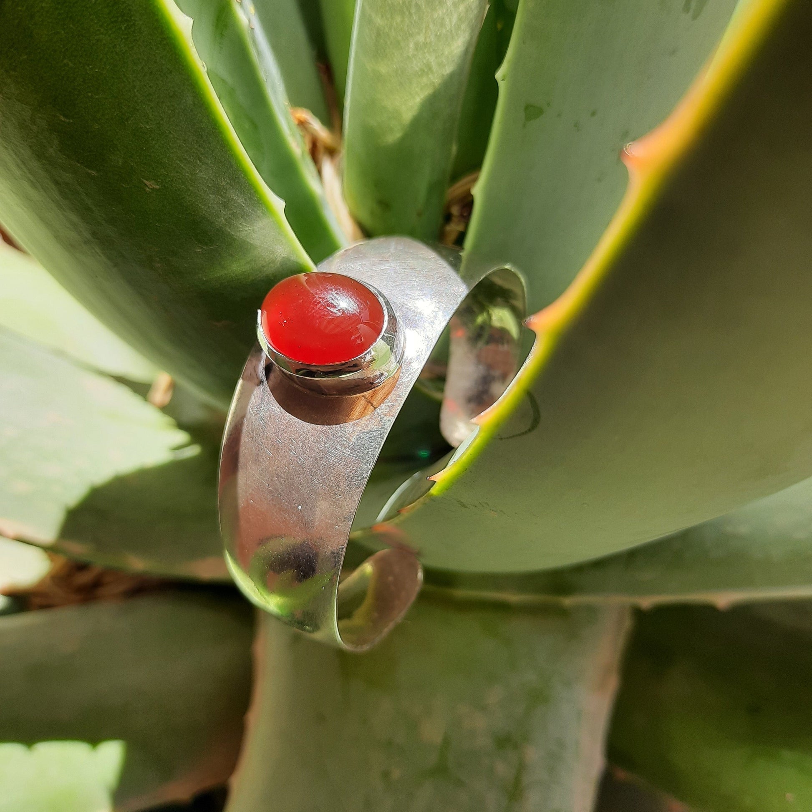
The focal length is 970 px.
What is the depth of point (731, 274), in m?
0.10
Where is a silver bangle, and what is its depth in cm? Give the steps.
Location: (330, 455)
Opposite edges: (284, 620), (388, 237)
Apparent span = sqrt((388 - 284)**2 + (620 - 237)**2) = 397 px
True span ~ 6.2 cm
Depth = focal length * true span / apparent span = 970 * 6.2 / 397 = 15.1 cm
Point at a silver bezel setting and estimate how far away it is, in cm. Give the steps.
Location: (349, 369)
Opposite edges: (279, 369), (403, 350)
Apparent span = sqrt((403 - 279)**2 + (369 - 350)**2) = 125 px
True span ~ 1.9 cm
Depth = focal length * true span / apparent span = 970 * 1.9 / 125 = 14.7 cm
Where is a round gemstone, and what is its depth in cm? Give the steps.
Location: (321, 317)
Opposite edges: (261, 316), (385, 319)
Apparent span = sqrt((385 - 261)**2 + (319 - 316)**2) = 124 px
True span ~ 1.8 cm
Depth = focal length * true span / apparent span = 970 * 1.8 / 124 = 14.1 cm
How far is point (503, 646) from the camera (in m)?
0.19
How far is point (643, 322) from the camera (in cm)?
11.0
